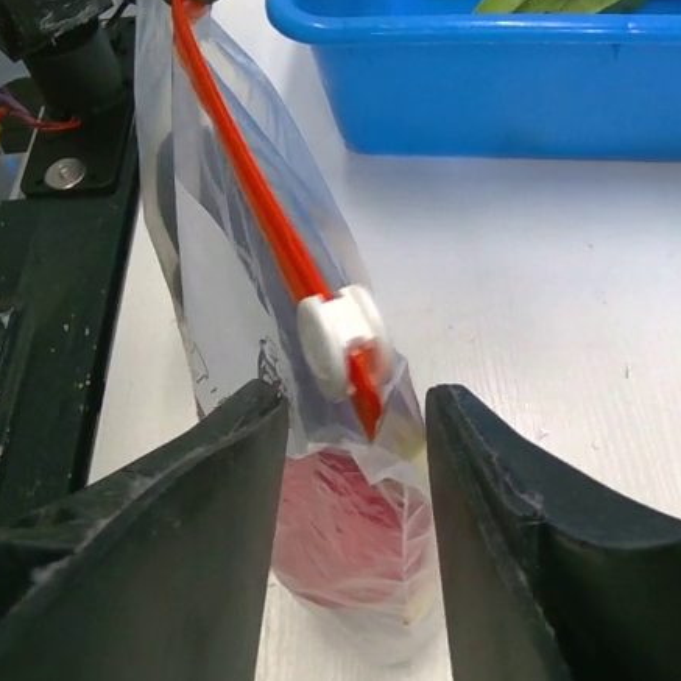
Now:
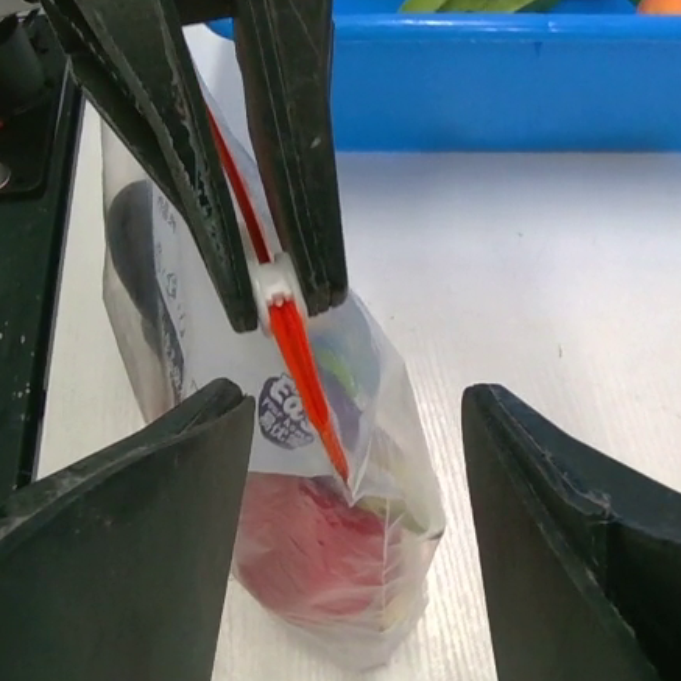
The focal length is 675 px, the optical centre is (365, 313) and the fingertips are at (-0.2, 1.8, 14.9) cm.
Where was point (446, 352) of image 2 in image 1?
[504, 366]
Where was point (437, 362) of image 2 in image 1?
[494, 375]
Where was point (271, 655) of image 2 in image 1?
[304, 656]
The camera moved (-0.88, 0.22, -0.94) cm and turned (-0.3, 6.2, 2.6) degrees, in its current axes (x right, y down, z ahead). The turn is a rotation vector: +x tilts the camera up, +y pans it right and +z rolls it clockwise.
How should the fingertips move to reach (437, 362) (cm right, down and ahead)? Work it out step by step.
In image 1: (494, 375)
Lens distortion: small, but there's too little parallax to triangulate reliably
Depth by eye ≈ 39.7 cm
Right of the camera = (x − centre x) × depth ÷ focal length = (437 − 365) × 39.7 ÷ 675 = 4.2 cm
Down from the camera = (y − centre y) × depth ÷ focal length = (362 − 313) × 39.7 ÷ 675 = 2.9 cm
Offset = (right, down, depth) − fingertips = (4.2, 2.9, 39.7) − (-0.2, 1.8, 14.9) = (4.4, 1.1, 24.8) cm
Would closing now pinch that exact spot? no
